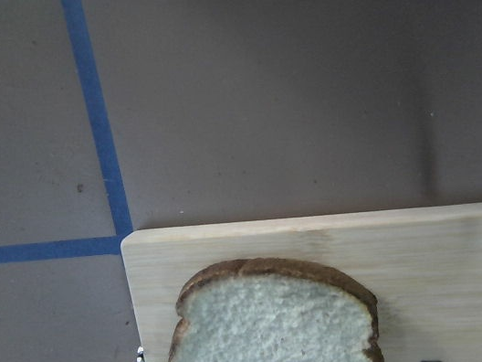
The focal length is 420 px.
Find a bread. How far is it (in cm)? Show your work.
Pixel: (276, 356)
Endpoints: (171, 348), (379, 348)
Apparent size = 379 - 171 = 208 px
True size ~ 9.5 cm
Depth = focal length * true size / apparent size = 420 * 9.5 / 208 = 19.2 cm
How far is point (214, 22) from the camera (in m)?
0.183
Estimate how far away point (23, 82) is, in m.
0.205
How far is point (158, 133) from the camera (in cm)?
20.1
